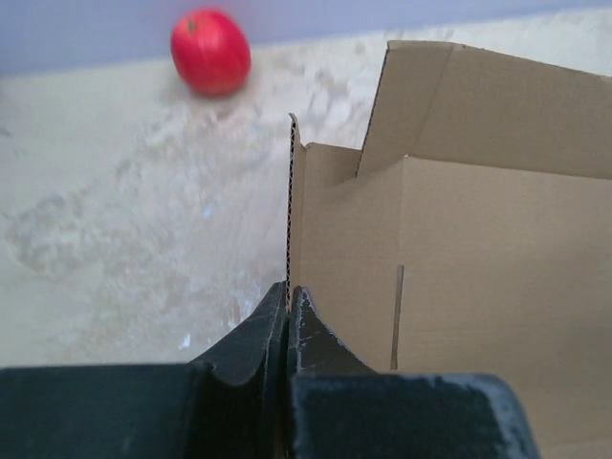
I'm trying to figure out if pixel (223, 369) or pixel (502, 114) is closer to the camera. Which?
Pixel (223, 369)
Looking from the camera, how much further away is pixel (277, 43) than pixel (80, 195)?
Approximately 0.093 m
How far is pixel (499, 187) from where the picture was taken?
Approximately 0.229 m
Please report the distance between the lens and pixel (492, 27).
Approximately 0.468 m
What's the depth of pixel (43, 185) in this frame?
Approximately 0.348 m
How far does pixel (80, 195) sit from pixel (277, 43)?
Approximately 0.274 m
